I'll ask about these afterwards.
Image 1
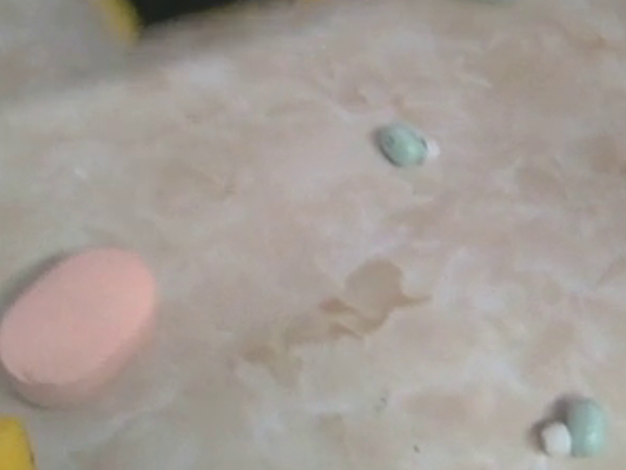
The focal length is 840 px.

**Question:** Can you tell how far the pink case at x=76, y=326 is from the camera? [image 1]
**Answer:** 29.2 centimeters

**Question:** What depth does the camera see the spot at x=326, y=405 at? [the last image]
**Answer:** 31.5 centimeters

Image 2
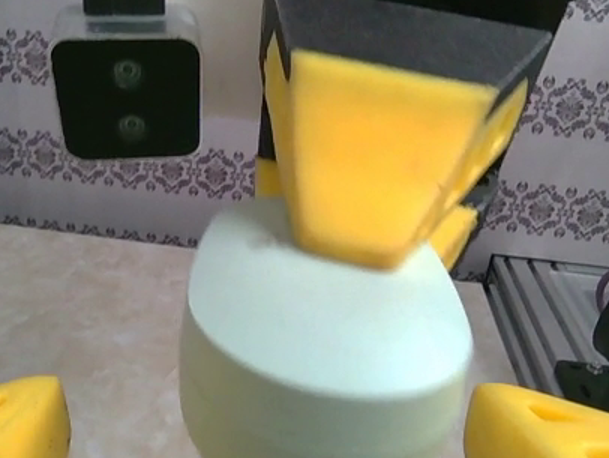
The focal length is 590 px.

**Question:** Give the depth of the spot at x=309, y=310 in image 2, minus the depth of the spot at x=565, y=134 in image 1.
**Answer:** -33.0 centimeters

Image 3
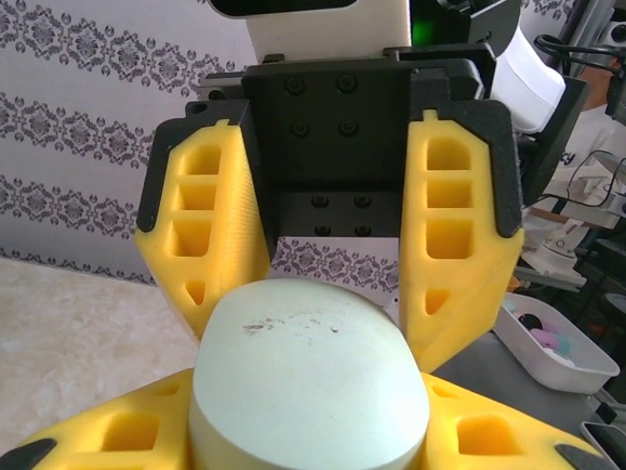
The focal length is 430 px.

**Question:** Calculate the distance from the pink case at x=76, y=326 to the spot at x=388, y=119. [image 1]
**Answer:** 18.1 centimeters

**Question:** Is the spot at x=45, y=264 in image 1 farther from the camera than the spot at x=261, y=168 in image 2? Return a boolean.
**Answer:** true

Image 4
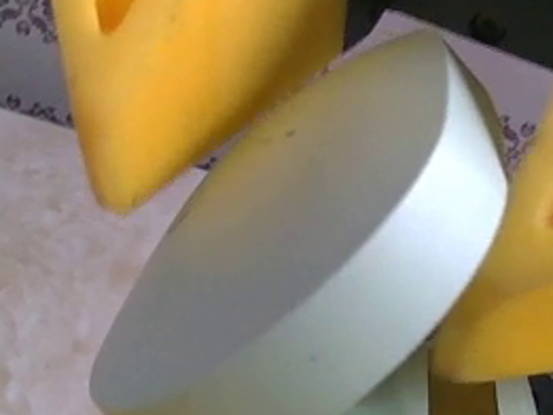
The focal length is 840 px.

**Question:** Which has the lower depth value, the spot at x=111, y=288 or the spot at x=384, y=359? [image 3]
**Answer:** the spot at x=384, y=359

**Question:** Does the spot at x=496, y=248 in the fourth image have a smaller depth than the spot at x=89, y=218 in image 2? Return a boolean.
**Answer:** true

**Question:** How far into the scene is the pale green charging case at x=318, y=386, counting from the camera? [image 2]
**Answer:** 7.1 centimeters

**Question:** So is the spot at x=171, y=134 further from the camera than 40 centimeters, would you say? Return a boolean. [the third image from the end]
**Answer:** false

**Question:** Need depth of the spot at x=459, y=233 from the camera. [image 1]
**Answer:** 36.8 centimeters

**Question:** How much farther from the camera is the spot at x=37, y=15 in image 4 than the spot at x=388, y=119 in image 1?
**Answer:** 37.8 centimeters

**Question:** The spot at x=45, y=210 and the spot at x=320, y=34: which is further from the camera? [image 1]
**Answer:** the spot at x=320, y=34

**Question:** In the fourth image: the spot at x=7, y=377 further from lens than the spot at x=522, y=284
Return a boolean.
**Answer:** true

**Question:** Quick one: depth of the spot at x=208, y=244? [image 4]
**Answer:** 7.7 centimeters

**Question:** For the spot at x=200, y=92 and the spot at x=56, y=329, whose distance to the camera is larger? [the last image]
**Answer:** the spot at x=56, y=329

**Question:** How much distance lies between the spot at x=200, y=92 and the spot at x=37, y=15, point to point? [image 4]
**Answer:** 73.7 centimeters

